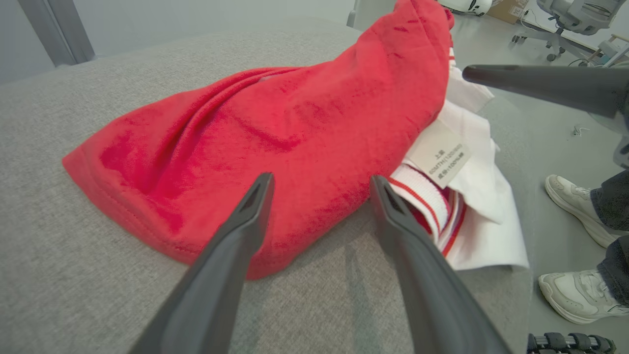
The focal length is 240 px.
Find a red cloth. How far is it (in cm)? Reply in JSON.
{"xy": [322, 124], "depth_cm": 14.4}
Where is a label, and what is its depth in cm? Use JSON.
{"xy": [440, 154], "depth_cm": 13.2}
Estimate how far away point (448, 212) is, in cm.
12.6
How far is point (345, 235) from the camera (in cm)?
15.0
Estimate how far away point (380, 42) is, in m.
0.150
